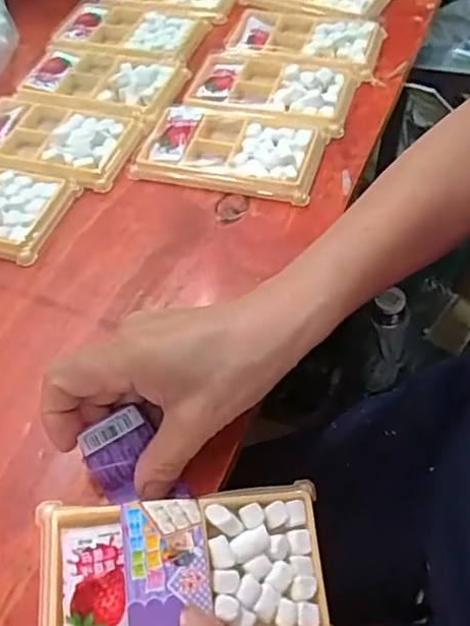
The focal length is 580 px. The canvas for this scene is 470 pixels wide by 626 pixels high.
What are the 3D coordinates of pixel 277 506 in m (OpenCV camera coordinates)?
(0.022, 0.100, 0.293)

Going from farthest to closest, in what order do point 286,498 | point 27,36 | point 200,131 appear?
1. point 27,36
2. point 200,131
3. point 286,498

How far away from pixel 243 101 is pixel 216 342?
0.924ft

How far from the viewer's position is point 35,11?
60.8cm

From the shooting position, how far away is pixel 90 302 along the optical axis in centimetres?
38.0

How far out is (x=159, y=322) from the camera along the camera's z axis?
0.278 metres

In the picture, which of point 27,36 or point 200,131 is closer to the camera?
point 200,131

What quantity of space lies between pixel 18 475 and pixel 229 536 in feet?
0.387

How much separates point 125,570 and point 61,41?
1.573 ft

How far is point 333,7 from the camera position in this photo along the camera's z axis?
0.543 m

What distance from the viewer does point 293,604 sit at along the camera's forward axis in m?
0.274

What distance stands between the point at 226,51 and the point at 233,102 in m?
0.070

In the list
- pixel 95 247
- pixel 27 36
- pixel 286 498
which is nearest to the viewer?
pixel 286 498

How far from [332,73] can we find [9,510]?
1.310ft

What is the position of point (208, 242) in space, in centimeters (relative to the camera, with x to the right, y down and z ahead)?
(-1.8, -4.8, 40.4)

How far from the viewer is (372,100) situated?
1.578ft

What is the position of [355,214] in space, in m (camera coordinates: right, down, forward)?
(0.068, -0.054, 0.321)

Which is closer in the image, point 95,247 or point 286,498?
point 286,498

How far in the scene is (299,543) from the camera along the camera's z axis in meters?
0.287

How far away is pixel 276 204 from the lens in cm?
41.7

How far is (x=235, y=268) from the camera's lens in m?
0.388

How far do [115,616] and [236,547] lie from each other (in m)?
0.063
